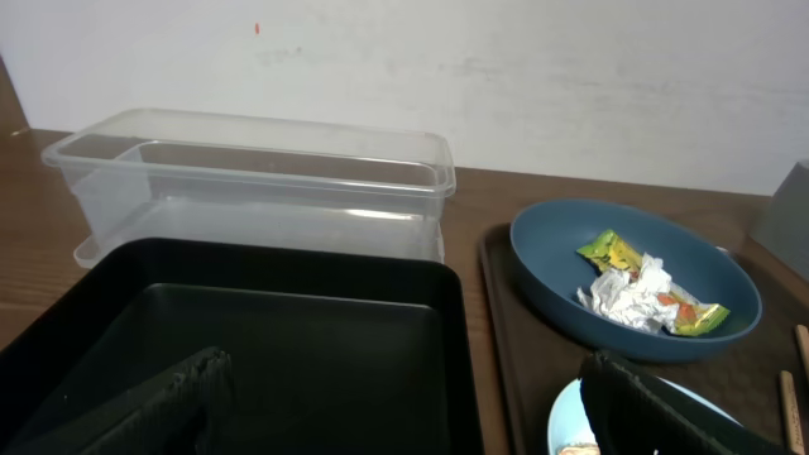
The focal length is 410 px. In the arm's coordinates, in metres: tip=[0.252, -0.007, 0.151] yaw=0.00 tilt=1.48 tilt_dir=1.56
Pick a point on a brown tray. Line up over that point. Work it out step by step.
Brown tray: pixel (735, 378)
Spot straight below the gripper: below the image
Error right in the image ≈ 0.265 m
Error up in the image ≈ 0.141 m
Image right, in the arm's axes = (cos(yaw), sin(yaw)) = (cos(0.00), sin(0.00)) = (1.000, 0.000)
Image up, in the arm's axes = (-sin(yaw), cos(yaw)) = (0.000, 1.000)
Move = error right × image right + error up × image up = 0.265 × (1.000, 0.000) + 0.141 × (0.000, 1.000) = (0.265, 0.141) m
New position = tip + move = (0.252, -0.007) + (0.265, 0.141) = (0.517, 0.134) m
Distance to move = √(0.265² + 0.141²) = 0.300 m
Already lined up (within 0.02 m)? 0.300 ≥ 0.02, so no
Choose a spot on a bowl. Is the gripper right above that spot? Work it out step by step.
Bowl: pixel (558, 225)
Spot straight below the gripper: below the image
Error right in the image ≈ 0.174 m
Error up in the image ≈ 0.314 m
Image right, in the arm's axes = (cos(yaw), sin(yaw)) = (cos(0.00), sin(0.00)) = (1.000, 0.000)
Image up, in the arm's axes = (-sin(yaw), cos(yaw)) = (0.000, 1.000)
Move = error right × image right + error up × image up = 0.174 × (1.000, 0.000) + 0.314 × (0.000, 1.000) = (0.174, 0.314) m
New position = tip + move = (0.252, -0.007) + (0.174, 0.314) = (0.426, 0.307) m
Distance to move = √(0.174² + 0.314²) = 0.359 m
Lined up (within 0.02 m)? 0.359 ≥ 0.02, so no
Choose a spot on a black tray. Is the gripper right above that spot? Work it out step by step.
Black tray: pixel (338, 326)
Spot straight below the gripper: below the image
Error right in the image ≈ -0.039 m
Error up in the image ≈ 0.170 m
Image right, in the arm's axes = (cos(yaw), sin(yaw)) = (cos(0.00), sin(0.00)) = (1.000, 0.000)
Image up, in the arm's axes = (-sin(yaw), cos(yaw)) = (0.000, 1.000)
Move = error right × image right + error up × image up = -0.039 × (1.000, 0.000) + 0.170 × (0.000, 1.000) = (-0.039, 0.170) m
New position = tip + move = (0.252, -0.007) + (-0.039, 0.170) = (0.213, 0.163) m
Distance to move = √((-0.039)² + 0.170²) = 0.174 m
Lined up (within 0.02 m)? 0.174 ≥ 0.02, so no
